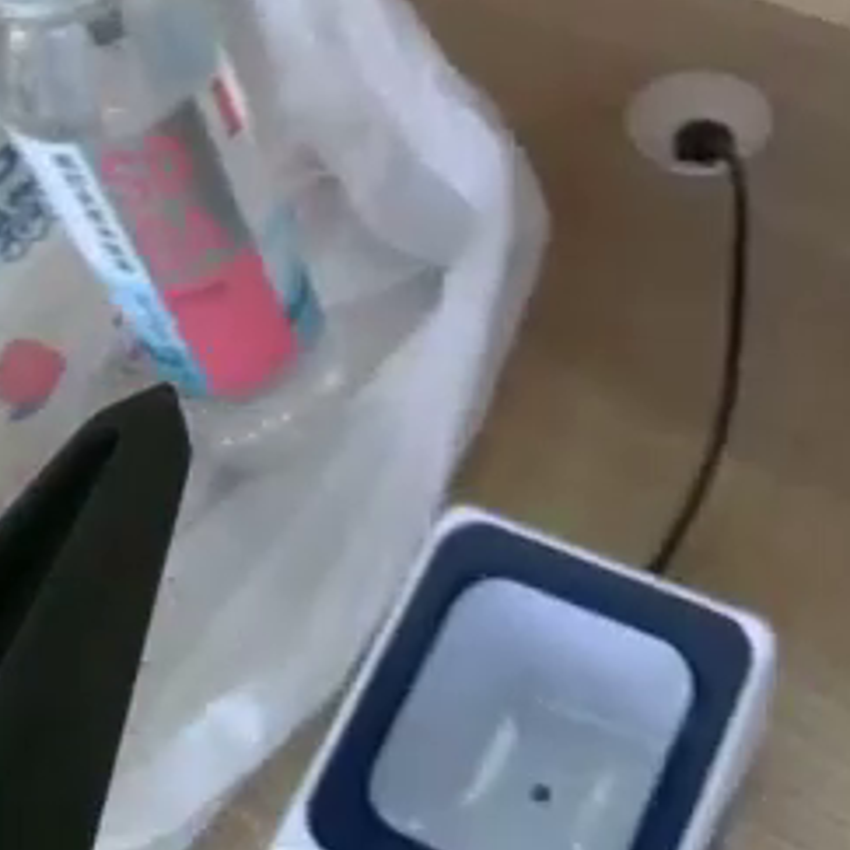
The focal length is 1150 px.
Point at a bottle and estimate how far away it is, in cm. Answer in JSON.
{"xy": [110, 78], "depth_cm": 26.3}
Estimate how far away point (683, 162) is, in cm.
46.5
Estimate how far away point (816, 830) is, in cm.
32.1
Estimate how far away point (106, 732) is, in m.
0.097
